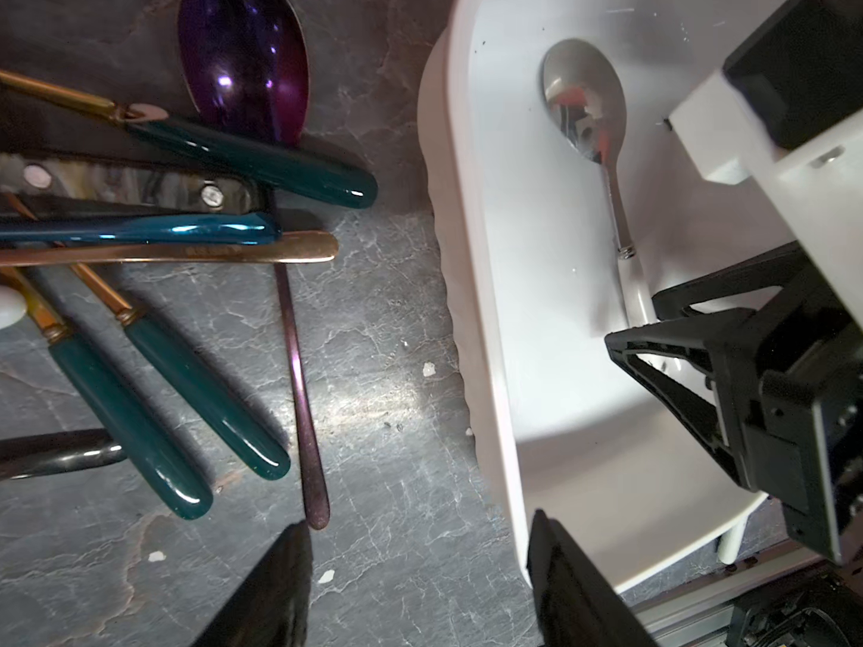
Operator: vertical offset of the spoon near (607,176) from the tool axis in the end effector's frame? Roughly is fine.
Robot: The gripper should go 0.06 m up.
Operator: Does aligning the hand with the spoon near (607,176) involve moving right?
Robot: yes
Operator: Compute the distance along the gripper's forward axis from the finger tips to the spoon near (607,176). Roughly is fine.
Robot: It's 0.14 m.
